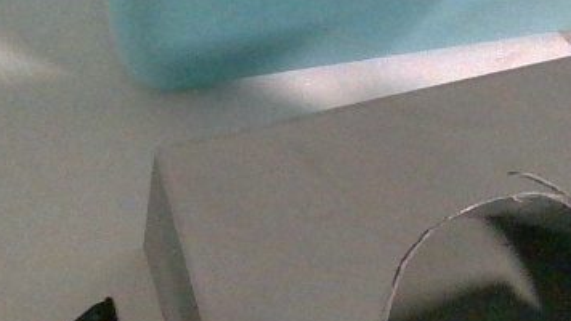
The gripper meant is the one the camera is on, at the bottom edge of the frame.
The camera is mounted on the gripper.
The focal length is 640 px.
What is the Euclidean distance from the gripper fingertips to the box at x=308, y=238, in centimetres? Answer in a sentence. The separation between the fingertips and the box at x=308, y=238 measures 2cm.
